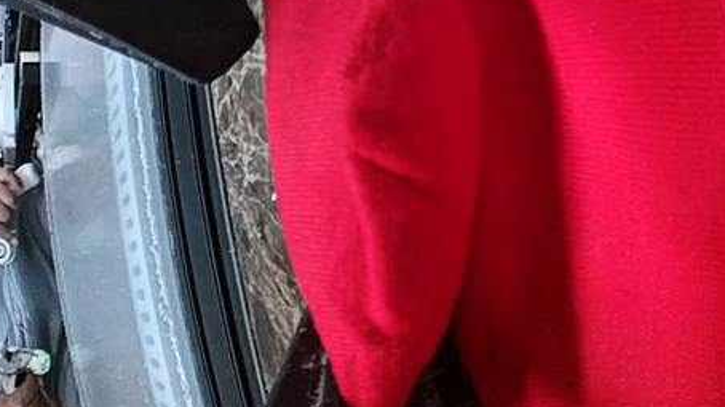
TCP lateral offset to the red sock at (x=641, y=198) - right by 3.2 centimeters
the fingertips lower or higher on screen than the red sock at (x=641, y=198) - lower
